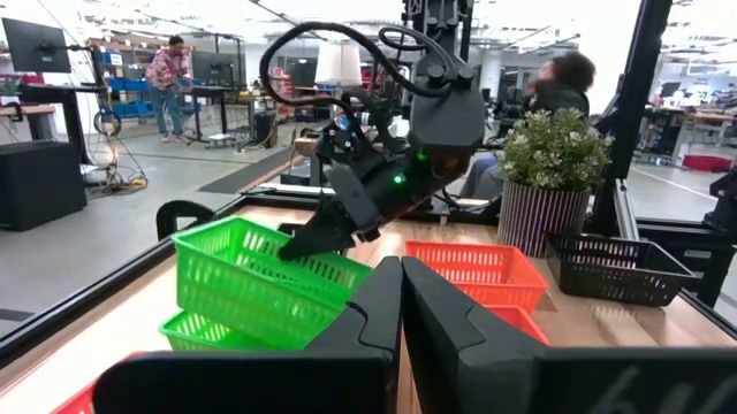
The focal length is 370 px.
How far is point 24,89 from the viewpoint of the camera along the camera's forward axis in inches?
120.34

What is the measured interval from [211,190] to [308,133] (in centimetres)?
209.6

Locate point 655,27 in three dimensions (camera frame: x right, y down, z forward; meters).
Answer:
(0.471, -0.304, 0.610)

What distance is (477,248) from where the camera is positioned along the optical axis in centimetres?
50.7

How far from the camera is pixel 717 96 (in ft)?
13.54

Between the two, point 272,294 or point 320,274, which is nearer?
point 272,294

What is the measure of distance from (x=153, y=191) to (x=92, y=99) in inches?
48.84

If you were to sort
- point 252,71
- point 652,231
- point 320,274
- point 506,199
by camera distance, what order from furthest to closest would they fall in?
point 252,71, point 652,231, point 506,199, point 320,274

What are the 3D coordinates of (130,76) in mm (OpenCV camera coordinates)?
(-2924, -1631, 4489)

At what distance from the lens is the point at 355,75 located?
2.06 m

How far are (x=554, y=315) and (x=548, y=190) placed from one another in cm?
20.2

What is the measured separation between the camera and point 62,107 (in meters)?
3.48

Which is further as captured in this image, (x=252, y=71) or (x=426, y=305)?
(x=252, y=71)

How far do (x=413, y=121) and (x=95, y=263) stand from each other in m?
2.56

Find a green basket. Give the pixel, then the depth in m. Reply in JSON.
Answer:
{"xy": [249, 274], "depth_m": 0.273}

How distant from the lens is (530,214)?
1.942ft

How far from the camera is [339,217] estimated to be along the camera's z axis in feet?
1.14

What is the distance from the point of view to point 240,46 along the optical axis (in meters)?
4.63
